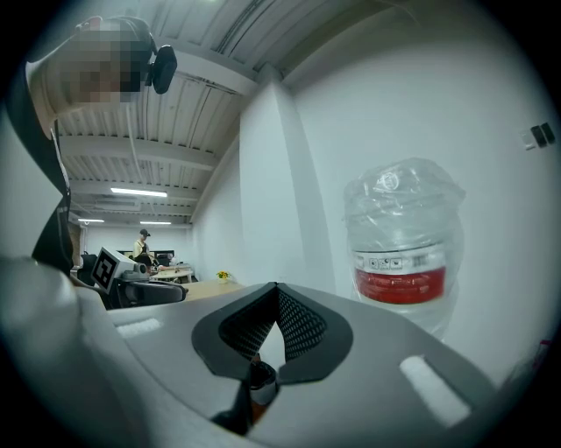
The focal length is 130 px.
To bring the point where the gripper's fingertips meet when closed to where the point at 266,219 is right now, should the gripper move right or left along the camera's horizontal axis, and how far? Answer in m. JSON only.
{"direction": "left", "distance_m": 0.072}

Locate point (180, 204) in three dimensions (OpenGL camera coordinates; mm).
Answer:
(-3459, 552, -3949)

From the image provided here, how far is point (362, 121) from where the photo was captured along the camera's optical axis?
54.3 centimetres

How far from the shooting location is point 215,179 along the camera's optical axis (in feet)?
7.669

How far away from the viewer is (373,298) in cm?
21.7

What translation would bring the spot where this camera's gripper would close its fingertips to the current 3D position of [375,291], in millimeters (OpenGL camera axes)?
(200, -92, -109)

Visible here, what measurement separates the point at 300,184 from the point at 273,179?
0.521 feet

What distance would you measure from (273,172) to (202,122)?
1754mm

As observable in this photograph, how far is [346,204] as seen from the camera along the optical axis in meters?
0.318

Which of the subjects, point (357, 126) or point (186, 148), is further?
point (186, 148)

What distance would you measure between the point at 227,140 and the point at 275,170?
5.277ft

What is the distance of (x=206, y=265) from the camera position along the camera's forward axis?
2715 millimetres

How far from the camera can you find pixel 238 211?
1523 millimetres

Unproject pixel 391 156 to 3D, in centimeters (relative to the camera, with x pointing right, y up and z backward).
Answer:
(50.4, 29.1, -46.2)

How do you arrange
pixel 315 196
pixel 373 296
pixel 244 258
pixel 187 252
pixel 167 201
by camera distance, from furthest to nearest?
pixel 187 252 > pixel 167 201 > pixel 244 258 > pixel 315 196 > pixel 373 296

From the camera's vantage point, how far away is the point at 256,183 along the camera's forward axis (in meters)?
0.825

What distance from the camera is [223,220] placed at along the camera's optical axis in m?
1.872

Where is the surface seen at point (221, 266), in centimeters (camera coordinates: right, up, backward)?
(-93.2, -73.5, -194.4)

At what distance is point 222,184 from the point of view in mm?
2014

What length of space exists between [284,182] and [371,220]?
474 mm

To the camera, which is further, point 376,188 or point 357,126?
point 357,126

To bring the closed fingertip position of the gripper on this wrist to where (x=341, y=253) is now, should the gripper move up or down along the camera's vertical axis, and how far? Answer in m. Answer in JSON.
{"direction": "down", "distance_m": 0.118}

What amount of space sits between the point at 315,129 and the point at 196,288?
193.6 cm

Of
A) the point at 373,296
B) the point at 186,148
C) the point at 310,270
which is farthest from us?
the point at 186,148

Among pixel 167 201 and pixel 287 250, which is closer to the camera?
pixel 287 250

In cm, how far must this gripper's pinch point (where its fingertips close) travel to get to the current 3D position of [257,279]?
75.9

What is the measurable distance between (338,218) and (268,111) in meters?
0.851
